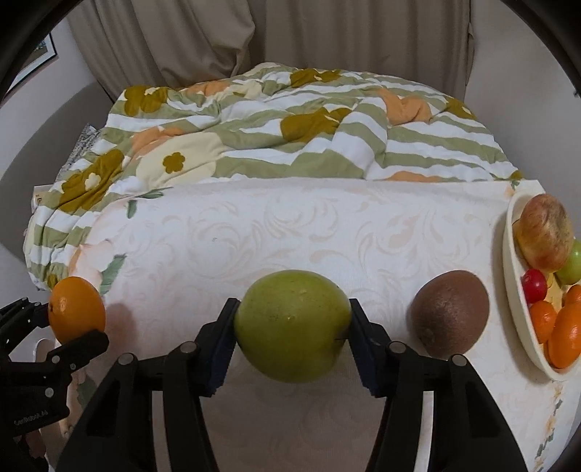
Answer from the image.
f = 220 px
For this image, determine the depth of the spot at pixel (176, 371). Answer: around 60 mm
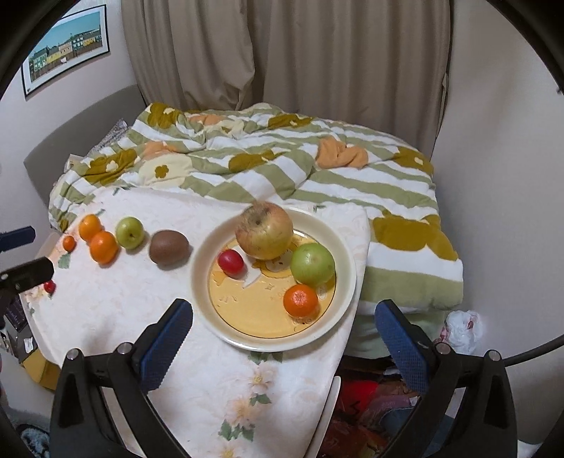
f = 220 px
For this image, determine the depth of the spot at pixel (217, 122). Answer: around 998 mm
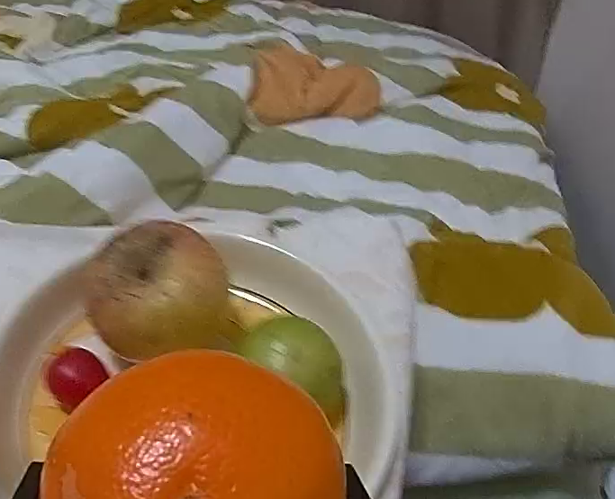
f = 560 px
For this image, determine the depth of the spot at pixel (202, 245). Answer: around 257 mm
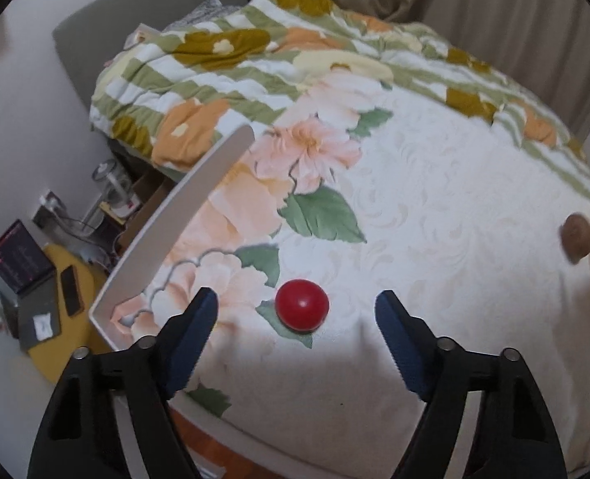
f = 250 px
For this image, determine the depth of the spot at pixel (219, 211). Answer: around 196 mm
